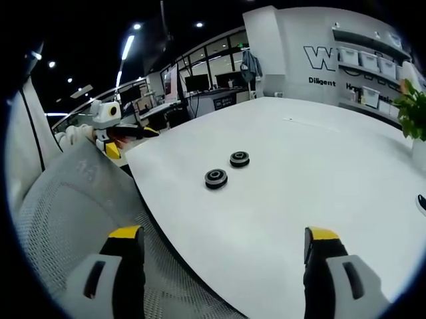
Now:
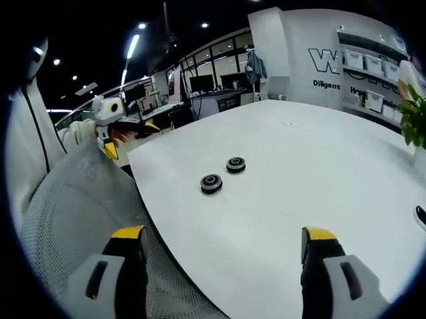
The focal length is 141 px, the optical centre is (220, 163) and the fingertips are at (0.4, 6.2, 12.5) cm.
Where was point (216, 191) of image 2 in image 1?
[221, 187]
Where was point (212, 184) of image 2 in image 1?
[217, 179]
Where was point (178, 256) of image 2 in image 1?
[184, 254]
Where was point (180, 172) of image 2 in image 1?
[181, 169]
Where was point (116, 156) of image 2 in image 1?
[119, 155]
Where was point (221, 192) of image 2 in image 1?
[226, 187]
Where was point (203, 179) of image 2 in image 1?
[207, 173]
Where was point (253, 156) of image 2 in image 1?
[255, 150]
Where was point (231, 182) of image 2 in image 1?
[235, 176]
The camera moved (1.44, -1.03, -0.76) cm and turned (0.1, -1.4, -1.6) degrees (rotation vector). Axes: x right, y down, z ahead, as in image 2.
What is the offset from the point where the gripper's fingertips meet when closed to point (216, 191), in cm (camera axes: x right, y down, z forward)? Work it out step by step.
Match in image 1: (221, 187)
Lens distortion: small
With the camera's turn undone = (221, 187) rotated by (-0.1, 1.4, 1.6) degrees = (224, 187)
Disparity in x = 224 - 216 = 8 px, too small to triangulate
Depth by eye ≈ 26.9 cm
Right of the camera ≈ -0.7 cm
Down from the camera ≈ 5.6 cm
Offset = (right, down, depth) - fingertips = (-0.7, 5.6, 26.9) - (0.4, 6.2, 12.5) = (-1.1, -0.6, 14.4) cm
If I closed now, would that point be between the fingertips? no
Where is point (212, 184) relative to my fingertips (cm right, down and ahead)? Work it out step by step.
Match in image 1: (217, 179)
Lens distortion: small
With the camera's turn undone = (217, 179) rotated by (-0.1, 1.4, 1.6) degrees = (220, 179)
Disparity in x = 220 - 212 = 8 px, too small to triangulate
Depth by eye ≈ 26.3 cm
Right of the camera = (x - centre x) · depth / focal length = (212 - 220) · 26.3 / 141 = -1.5 cm
Down from the camera = (y - centre y) · depth / focal length = (184 - 163) · 26.3 / 141 = 3.9 cm
Offset = (right, down, depth) - fingertips = (-1.5, 3.9, 26.3) - (0.4, 6.2, 12.5) = (-1.9, -2.3, 13.8) cm
If I closed now, would that point be between the fingertips? no
